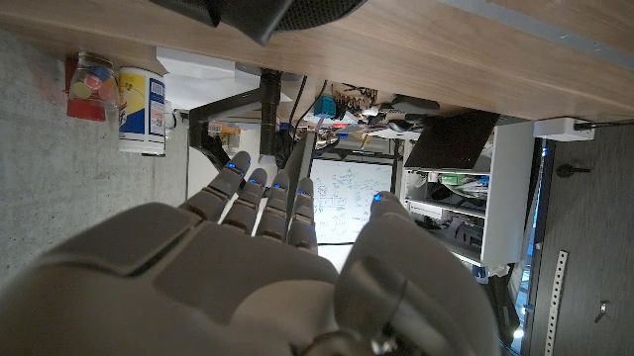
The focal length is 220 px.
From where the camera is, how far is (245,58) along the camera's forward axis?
411mm

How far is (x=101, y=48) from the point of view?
19.52 inches

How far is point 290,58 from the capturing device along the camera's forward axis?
39.9 cm

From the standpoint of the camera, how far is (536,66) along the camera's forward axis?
0.37 metres

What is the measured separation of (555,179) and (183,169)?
288.7 cm

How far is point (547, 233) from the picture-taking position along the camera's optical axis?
1.69 metres

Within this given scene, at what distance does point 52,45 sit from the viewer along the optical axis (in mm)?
507

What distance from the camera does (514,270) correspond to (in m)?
1.88

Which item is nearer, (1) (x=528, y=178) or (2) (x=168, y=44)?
(2) (x=168, y=44)

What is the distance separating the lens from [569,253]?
1578 mm

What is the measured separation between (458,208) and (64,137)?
2530 mm

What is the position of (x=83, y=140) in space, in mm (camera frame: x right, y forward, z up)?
(-730, 700, 125)

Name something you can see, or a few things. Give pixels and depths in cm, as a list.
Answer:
- white tub (142, 99): 61.0 cm
- whiteboard (347, 199): 224.5 cm

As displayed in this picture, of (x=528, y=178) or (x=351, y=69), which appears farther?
(x=528, y=178)

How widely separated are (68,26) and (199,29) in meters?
0.22

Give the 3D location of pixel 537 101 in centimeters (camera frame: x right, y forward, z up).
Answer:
(53.1, 51.9, 17.9)

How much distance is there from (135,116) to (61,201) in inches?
12.33

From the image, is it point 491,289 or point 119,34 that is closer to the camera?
point 119,34
